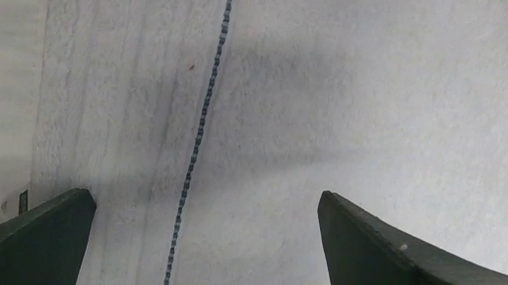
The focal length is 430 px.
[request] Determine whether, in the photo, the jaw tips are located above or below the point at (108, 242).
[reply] above
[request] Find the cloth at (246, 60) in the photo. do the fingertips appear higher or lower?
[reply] lower
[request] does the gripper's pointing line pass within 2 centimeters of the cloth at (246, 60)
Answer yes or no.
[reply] no
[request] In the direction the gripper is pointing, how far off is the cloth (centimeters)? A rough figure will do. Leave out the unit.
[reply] 4
